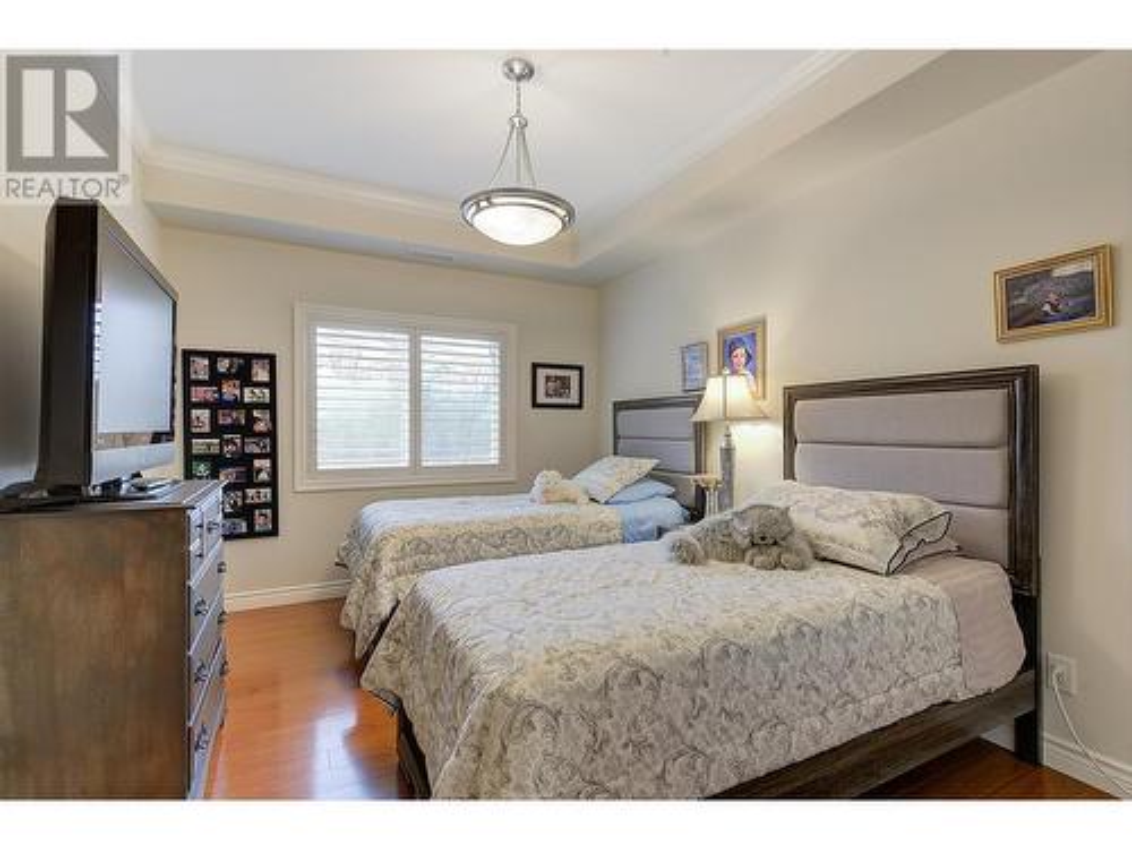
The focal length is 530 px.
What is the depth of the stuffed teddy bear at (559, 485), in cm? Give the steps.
Endpoints: (529, 493), (587, 494)
Actual size: about 36.5 cm
Size in pixels = sqrt((587 - 529)^2 + (494 - 493)^2) = 58 px
Distance = focal length * actual size / size in pixels = 530 * 36.5 / 58 = 333.5 cm
